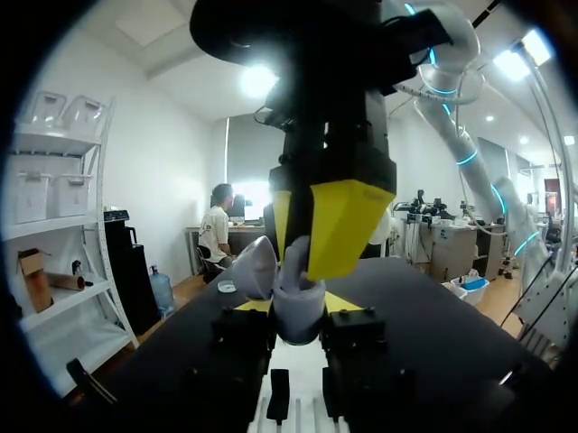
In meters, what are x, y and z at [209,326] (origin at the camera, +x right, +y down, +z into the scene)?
(-0.175, 0.210, 0.307)

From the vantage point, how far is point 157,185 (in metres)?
1.715

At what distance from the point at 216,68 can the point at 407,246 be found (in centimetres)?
323.3

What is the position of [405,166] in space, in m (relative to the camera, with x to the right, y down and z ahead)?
(1.742, -0.884, 2.650)

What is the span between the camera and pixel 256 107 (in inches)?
99.90

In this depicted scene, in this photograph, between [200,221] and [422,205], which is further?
[200,221]

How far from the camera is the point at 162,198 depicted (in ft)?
5.911

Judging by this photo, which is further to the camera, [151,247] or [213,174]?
[213,174]

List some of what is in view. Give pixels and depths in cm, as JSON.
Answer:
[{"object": "open earbud case", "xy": [299, 307], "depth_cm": 7.3}]

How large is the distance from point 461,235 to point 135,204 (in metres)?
3.144

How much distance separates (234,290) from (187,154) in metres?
2.475

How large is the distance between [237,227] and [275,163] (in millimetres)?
1207

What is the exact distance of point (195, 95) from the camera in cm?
187.3

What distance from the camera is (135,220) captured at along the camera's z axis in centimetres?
140.6

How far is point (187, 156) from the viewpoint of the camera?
2225mm

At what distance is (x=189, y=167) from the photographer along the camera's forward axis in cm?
228.8

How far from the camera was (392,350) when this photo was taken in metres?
0.221

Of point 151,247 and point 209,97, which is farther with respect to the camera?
point 209,97
